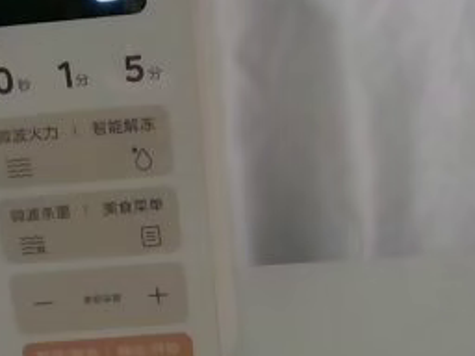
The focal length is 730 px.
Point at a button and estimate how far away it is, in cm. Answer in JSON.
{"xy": [114, 295], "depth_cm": 24.4}
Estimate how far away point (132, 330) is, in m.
0.25
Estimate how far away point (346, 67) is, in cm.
55.8
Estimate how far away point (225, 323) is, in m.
0.26
